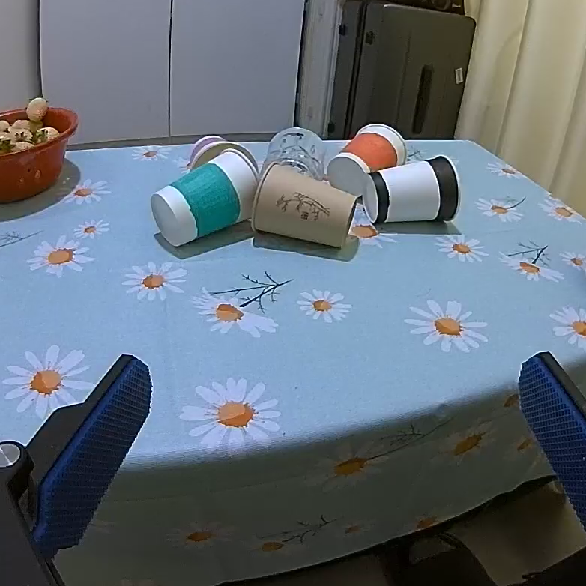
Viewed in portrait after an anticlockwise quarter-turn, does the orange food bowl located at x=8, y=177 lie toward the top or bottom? Bottom.
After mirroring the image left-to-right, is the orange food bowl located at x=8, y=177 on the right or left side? Right.
